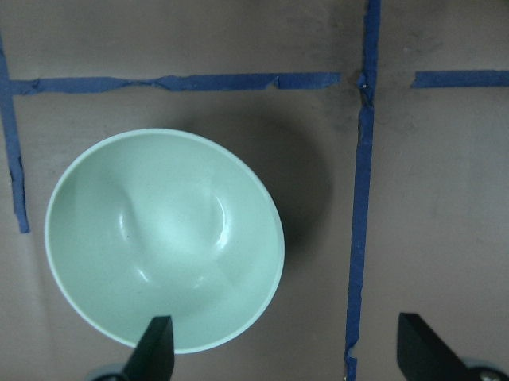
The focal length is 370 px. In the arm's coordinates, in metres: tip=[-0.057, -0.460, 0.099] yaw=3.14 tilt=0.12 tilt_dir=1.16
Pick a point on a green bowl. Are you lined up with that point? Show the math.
Green bowl: at (163, 226)
Spot straight below the gripper: (281, 277)
Gap right in the picture ~ -0.082 m
Gap up in the picture ~ 0.015 m
Picture right, in the arm's axes = (cos(yaw), sin(yaw)) = (cos(3.14), sin(3.14)) = (-1.000, 0.002)
Picture up, in the arm's axes = (-sin(yaw), cos(yaw)) = (-0.002, -1.000)
Move = gap right * picture right + gap up * picture up = -0.082 * (-1.000, 0.002) + 0.015 * (-0.002, -1.000) = (0.082, -0.015) m
Target = tip + move = (-0.057, -0.460) + (0.082, -0.015) = (0.025, -0.475) m
Length of the move = sqrt(0.082**2 + (-0.015)**2) = 0.083 m
Lined up (within 0.02 m)? 0.083 >= 0.02, so no
